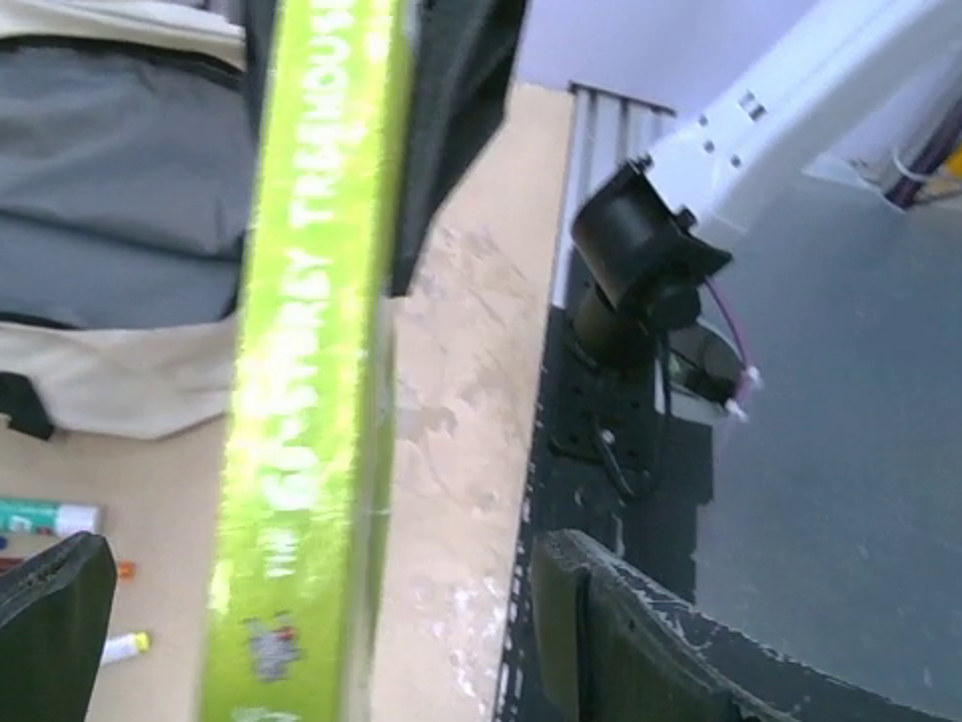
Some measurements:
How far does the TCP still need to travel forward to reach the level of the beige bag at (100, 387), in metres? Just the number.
0.279
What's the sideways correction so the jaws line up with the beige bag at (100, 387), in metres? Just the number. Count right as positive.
-0.161
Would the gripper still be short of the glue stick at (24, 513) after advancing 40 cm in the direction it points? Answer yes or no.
No.
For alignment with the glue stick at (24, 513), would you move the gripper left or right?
left
